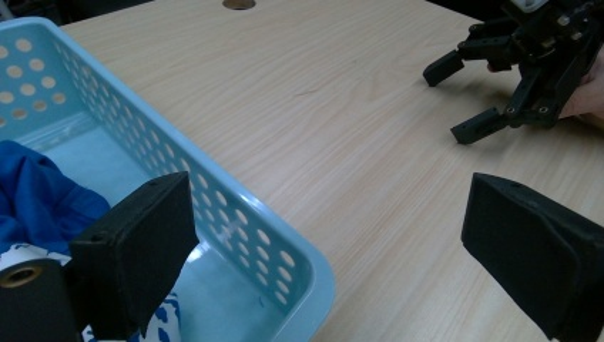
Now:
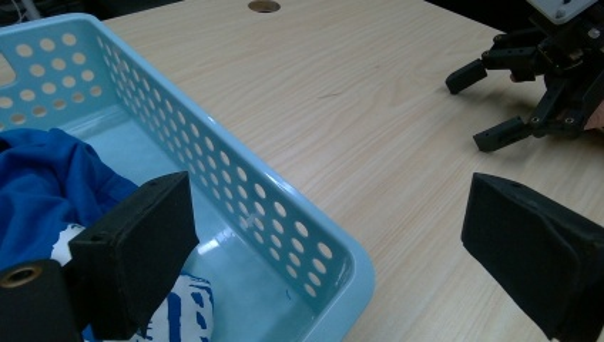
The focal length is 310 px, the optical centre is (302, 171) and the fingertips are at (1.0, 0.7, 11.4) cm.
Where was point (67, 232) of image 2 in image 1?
[11, 253]
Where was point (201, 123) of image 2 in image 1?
[159, 130]
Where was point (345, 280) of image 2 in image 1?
[307, 288]
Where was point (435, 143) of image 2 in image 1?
[413, 137]
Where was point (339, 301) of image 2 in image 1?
[301, 309]
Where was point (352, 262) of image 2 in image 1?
[312, 271]
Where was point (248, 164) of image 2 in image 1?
[208, 172]
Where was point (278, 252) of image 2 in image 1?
[247, 260]
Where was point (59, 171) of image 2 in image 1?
[6, 187]
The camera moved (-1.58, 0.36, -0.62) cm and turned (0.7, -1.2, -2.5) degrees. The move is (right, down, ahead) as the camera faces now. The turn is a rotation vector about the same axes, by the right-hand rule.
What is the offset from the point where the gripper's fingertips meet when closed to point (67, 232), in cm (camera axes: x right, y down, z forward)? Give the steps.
In image 1: (11, 253)
Lens distortion: small
Without the rotation = (11, 253) rotated by (-0.7, 1.2, 2.5) degrees = (19, 243)
Shift in x = 19 - 67 = -48 px
Pixels from centre = 19 - 302 = -283 px
Depth = (focal length · move right - pixels from centre · move ahead) / shift = (310 · (-1.58) - (-283) · (-0.62)) / (-48) = (-489.8 - 175.46) / (-48) = -665.26 / (-48) = 13.9 cm
Right of the camera = (x - centre x) · depth / focal length = (67 - 302) · 13.9 / 310 = -10.5 cm
Down from the camera = (y - centre y) · depth / focal length = (232 - 171) · 13.9 / 310 = 2.7 cm
From the fingertips = (right, down, depth) - fingertips = (-10.5, 2.7, 13.9) - (1.0, 0.7, 11.4) = (-11.5, 2.0, 2.5) cm
Is that point where the fingertips would close? no
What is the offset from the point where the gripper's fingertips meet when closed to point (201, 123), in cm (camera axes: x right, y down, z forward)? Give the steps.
In image 1: (159, 130)
Lens distortion: small
Without the rotation = (159, 130) rotated by (-0.7, 1.2, 2.5) degrees = (169, 128)
Shift in x = 169 - 201 = -32 px
Pixels from centre = 169 - 302 = -133 px
Depth = (focal length · move right - pixels from centre · move ahead) / shift = (310 · (-1.58) - (-133) · (-0.62)) / (-32) = (-489.8 - 82.46) / (-32) = -572.26 / (-32) = 17.9 cm
Right of the camera = (x - centre x) · depth / focal length = (201 - 302) · 17.9 / 310 = -5.8 cm
Down from the camera = (y - centre y) · depth / focal length = (123 - 171) · 17.9 / 310 = -2.8 cm
From the fingertips = (right, down, depth) - fingertips = (-5.8, -2.8, 17.9) - (1.0, 0.7, 11.4) = (-6.8, -3.5, 6.5) cm
Is that point where the fingertips would close? no
